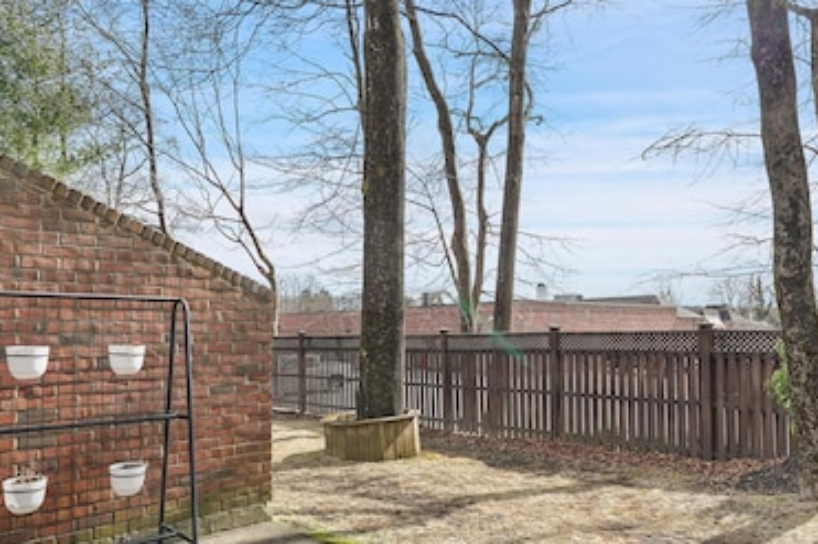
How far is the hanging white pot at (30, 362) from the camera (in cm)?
307.0
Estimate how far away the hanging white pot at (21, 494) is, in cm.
313.0
